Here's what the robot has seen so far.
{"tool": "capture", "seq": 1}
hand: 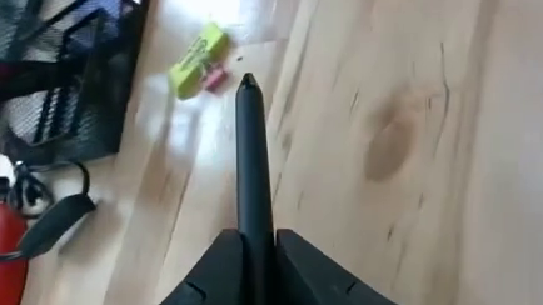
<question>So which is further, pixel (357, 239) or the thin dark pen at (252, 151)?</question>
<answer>pixel (357, 239)</answer>
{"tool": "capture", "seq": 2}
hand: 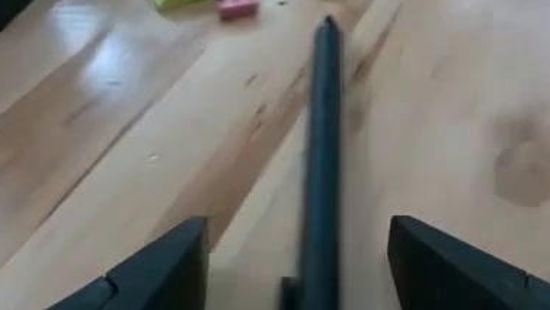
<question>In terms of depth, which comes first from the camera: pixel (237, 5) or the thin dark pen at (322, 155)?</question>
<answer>The thin dark pen at (322, 155) is closer to the camera.</answer>
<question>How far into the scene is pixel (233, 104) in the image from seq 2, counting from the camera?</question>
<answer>It's roughly 150 mm from the lens.</answer>
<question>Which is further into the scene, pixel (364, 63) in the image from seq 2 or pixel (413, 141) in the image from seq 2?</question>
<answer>That would be pixel (364, 63) in the image from seq 2.</answer>
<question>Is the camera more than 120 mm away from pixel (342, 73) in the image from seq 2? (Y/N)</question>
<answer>Y</answer>
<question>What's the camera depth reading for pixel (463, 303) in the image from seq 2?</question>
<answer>The camera is 77 mm from pixel (463, 303) in the image from seq 2.</answer>
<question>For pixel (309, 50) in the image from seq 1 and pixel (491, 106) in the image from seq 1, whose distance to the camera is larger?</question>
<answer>I'd go with pixel (309, 50) in the image from seq 1.</answer>
